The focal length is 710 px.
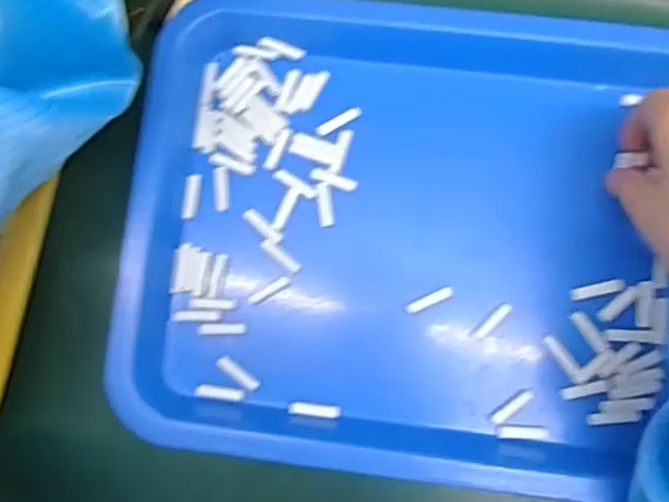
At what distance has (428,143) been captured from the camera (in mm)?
364

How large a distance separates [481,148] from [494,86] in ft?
0.105

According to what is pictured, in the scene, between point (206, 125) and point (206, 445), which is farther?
point (206, 125)

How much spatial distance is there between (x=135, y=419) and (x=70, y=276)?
0.378ft

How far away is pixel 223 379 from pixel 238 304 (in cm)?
3.8

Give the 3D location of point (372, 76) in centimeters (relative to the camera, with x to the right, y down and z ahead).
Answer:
(1.9, -9.0, 36.6)

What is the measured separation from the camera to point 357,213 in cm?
36.2

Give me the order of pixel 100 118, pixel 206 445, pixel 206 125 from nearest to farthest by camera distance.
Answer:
pixel 100 118 < pixel 206 445 < pixel 206 125

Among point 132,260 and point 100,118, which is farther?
point 132,260

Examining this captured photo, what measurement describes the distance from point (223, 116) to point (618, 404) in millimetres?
242

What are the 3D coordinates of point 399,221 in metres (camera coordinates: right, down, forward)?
(0.033, -0.015, 0.363)

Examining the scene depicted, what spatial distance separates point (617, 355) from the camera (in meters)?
0.350

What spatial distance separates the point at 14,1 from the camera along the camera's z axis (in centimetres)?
22.9

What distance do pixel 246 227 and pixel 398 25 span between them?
13.0 centimetres

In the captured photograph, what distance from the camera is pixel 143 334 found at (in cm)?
34.2

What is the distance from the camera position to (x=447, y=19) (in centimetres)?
36.7

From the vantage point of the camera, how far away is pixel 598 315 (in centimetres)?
35.2

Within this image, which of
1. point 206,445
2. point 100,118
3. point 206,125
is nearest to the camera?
point 100,118

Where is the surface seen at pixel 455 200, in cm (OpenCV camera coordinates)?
(6.1, -2.6, 36.6)

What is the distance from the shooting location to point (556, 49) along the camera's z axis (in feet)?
1.177

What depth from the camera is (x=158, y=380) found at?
343 millimetres

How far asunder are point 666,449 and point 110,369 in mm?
245
